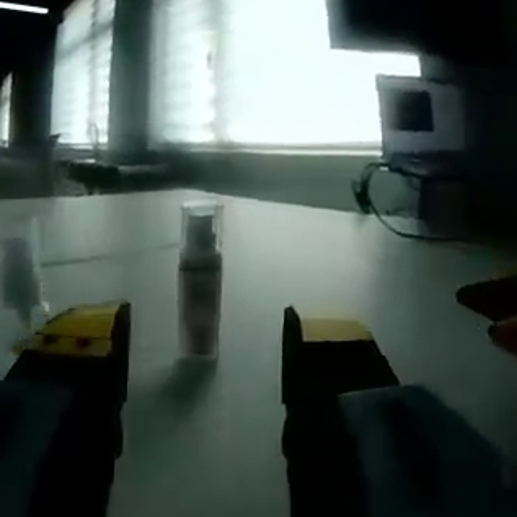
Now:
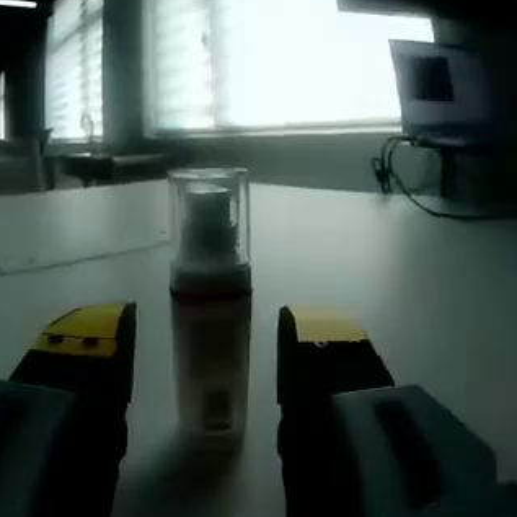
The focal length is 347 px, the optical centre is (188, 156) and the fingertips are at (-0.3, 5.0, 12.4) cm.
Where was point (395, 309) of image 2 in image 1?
[369, 317]
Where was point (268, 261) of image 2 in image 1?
[254, 266]
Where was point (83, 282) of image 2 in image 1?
[85, 282]
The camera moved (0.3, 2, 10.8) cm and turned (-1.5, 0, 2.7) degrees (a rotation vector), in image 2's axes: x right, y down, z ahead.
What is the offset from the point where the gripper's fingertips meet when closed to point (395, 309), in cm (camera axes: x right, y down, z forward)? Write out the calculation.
Same point in image 1: (369, 317)
Lens distortion: too large to triangulate
Estimated depth ~ 21.4 cm
Right of the camera ~ 16.0 cm
Down from the camera ~ 11.8 cm
Offset = (right, down, depth) - fingertips = (16.0, 11.8, 21.4) - (-0.3, 5.0, 12.4) = (16.3, 6.8, 9.0) cm
Between the fingers? no
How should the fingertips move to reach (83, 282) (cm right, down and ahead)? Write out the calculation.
Same point in image 1: (85, 282)
Lens distortion: too large to triangulate
Estimated depth ~ 31.3 cm
Right of the camera ~ -10.3 cm
Down from the camera ~ 12.3 cm
Offset = (right, down, depth) - fingertips = (-10.3, 12.3, 31.3) - (-0.3, 5.0, 12.4) = (-10.0, 7.3, 18.9) cm
Between the fingers? no
